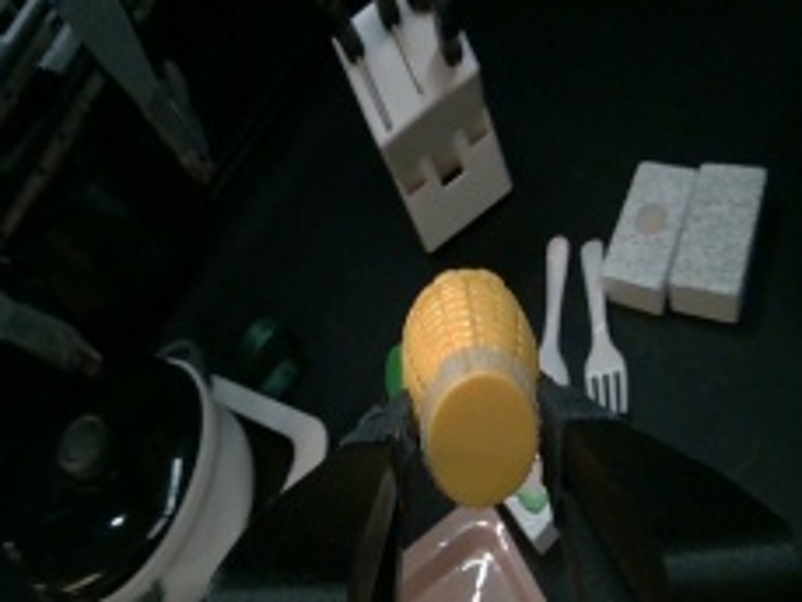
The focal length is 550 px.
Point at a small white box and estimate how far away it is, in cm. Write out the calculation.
Location: (642, 246)
Opposite edges: (616, 228), (677, 242)
Size in the image = sqrt((677 - 616)^2 + (242 - 228)^2) = 63 px
Real size ≈ 3.7 cm
Distance = focal length * real size / size in the image = 550 * 3.7 / 63 = 32.3 cm
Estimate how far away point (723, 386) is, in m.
0.290
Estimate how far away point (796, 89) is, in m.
0.357
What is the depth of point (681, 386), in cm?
29.9
